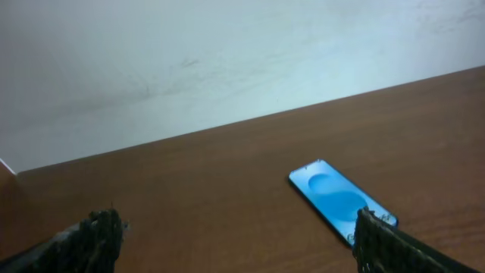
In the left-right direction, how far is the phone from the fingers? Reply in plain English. Approximately 139 mm right.
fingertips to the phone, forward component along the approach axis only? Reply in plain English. 215 mm or so.
